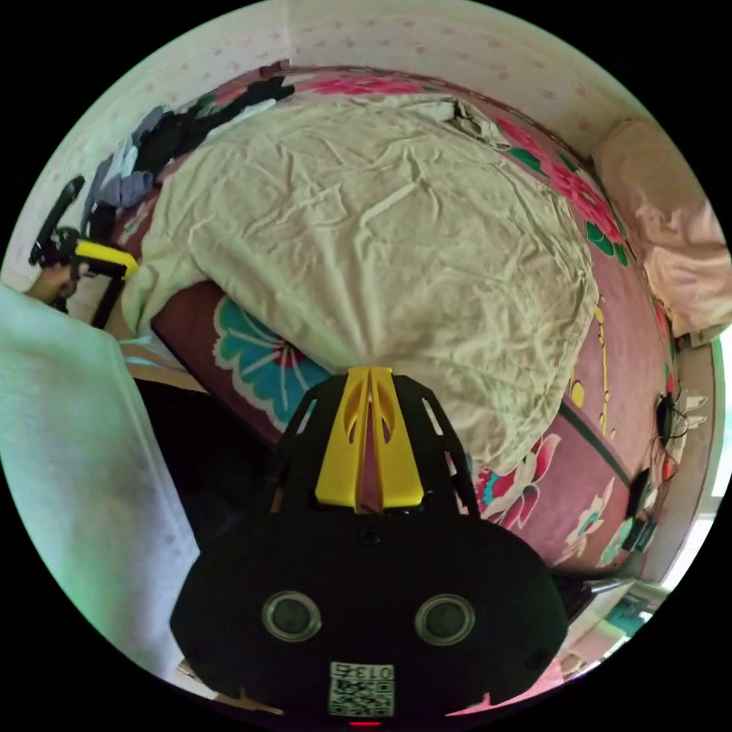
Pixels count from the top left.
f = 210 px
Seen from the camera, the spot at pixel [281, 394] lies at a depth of 20 cm.
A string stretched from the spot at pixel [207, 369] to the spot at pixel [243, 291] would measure 10 cm.
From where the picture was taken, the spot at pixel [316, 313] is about 20 cm away.
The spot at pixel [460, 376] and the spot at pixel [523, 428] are 9 cm apart.
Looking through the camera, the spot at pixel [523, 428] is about 17 cm away.
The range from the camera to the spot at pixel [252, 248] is 20 cm.
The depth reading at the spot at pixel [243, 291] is 19 cm.
